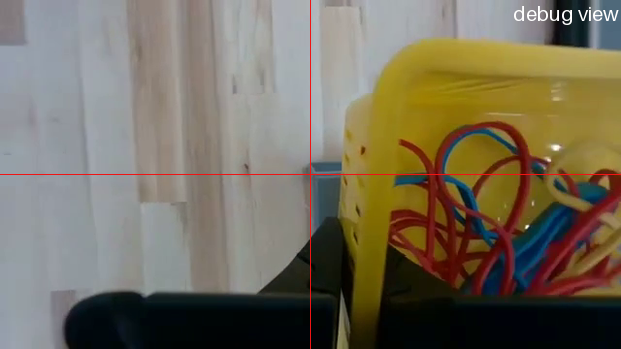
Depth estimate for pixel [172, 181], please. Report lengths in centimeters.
29.4 cm
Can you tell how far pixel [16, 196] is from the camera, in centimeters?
28.7 cm
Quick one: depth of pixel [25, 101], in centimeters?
28.3 cm
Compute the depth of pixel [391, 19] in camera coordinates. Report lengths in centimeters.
29.6 cm
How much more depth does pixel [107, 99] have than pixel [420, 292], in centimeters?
22.8 cm
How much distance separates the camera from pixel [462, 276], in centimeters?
13.1 cm
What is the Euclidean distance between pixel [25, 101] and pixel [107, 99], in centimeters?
7.1 cm
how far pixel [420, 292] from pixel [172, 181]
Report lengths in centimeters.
27.9 cm
